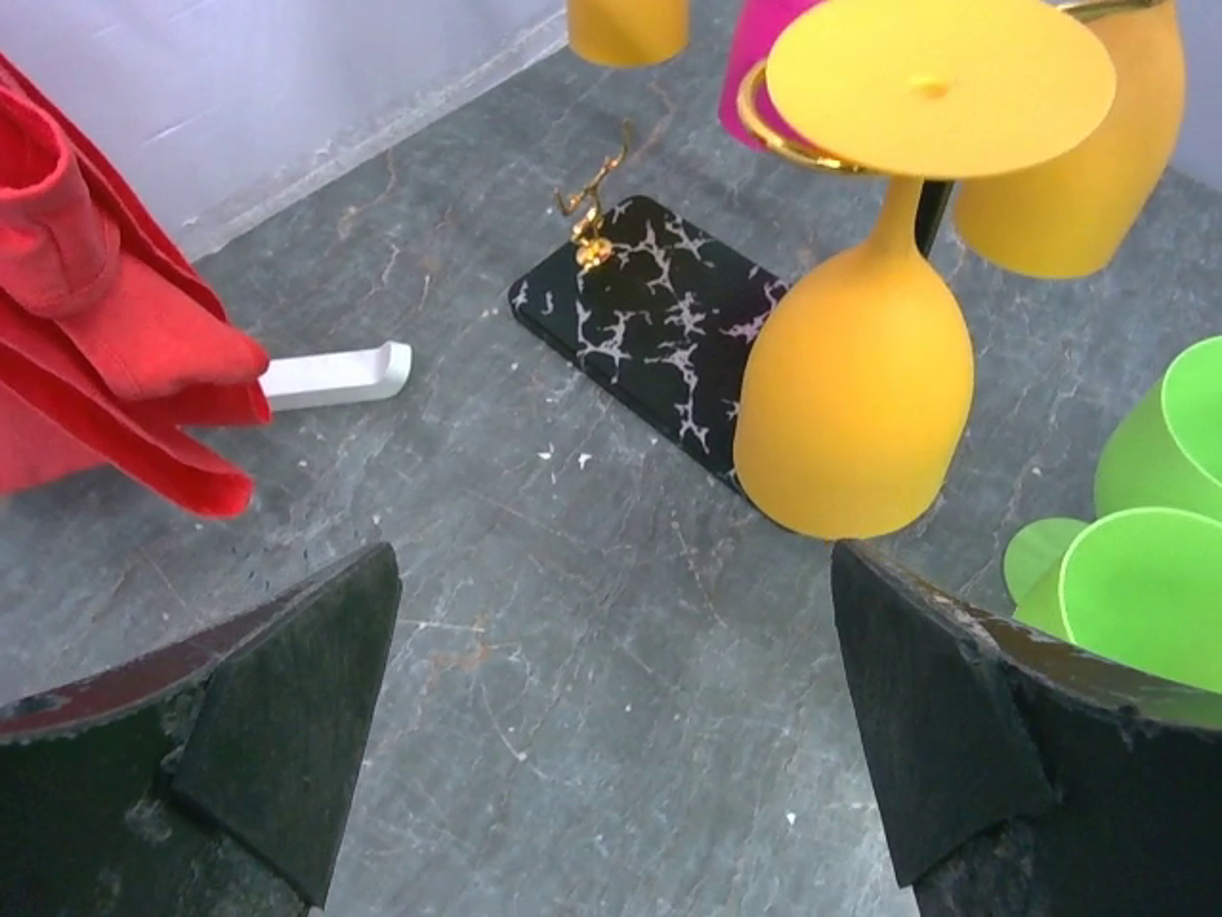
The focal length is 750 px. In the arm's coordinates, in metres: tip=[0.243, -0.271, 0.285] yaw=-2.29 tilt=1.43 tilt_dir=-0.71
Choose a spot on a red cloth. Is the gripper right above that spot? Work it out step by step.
Red cloth: at (121, 348)
Going straight down, the gripper lands at: (648, 769)
Offset right in the picture ≈ -0.194 m
Offset up in the picture ≈ 0.124 m
Picture right, in the arm's axes = (cos(yaw), sin(yaw)) = (cos(-2.29), sin(-2.29)) = (-0.659, -0.752)
Picture up, in the arm's axes = (-sin(yaw), cos(yaw)) = (0.752, -0.659)
Move = offset right * picture right + offset up * picture up = -0.194 * (-0.659, -0.752) + 0.124 * (0.752, -0.659) = (0.221, 0.064) m
New position = tip + move = (0.243, -0.271) + (0.221, 0.064) = (0.464, -0.207) m
Distance to move = sqrt(0.221^2 + 0.064^2) = 0.230 m
Lined up (within 0.02 m)? 0.230 >= 0.02, so no
